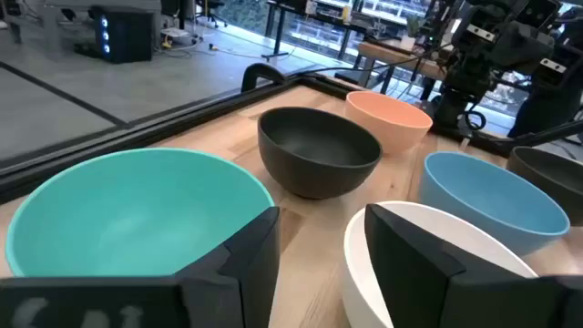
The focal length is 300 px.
- With a reach of 70 cm from the fingertips, would the gripper be unable to touch the black bowl at column 321, row 151 without moving the arm?
(A) No (B) Yes
- A
- Does the cyan bowl at column 137, row 210 lie closer to the camera than the cyan-blue bowl at column 468, row 187, or farther from it?
(A) closer (B) farther
- A
- Is the white bowl at column 367, row 312 inside the sphere of radius 23 cm centered on the gripper fingertips?
(A) No (B) Yes
- B
- To keep away from the cyan-blue bowl at column 468, row 187, should the gripper head left or head right?
(A) right (B) left
- B
- Going by the photo, to move the cyan bowl at column 137, row 210 to where the cyan-blue bowl at column 468, row 187 is, would you go right or left?
(A) right (B) left
- A
- In this photo, which way must the white bowl at column 367, row 312 travel vertically to reach the cyan bowl at column 137, row 210: up or down?
(A) down (B) up
- B
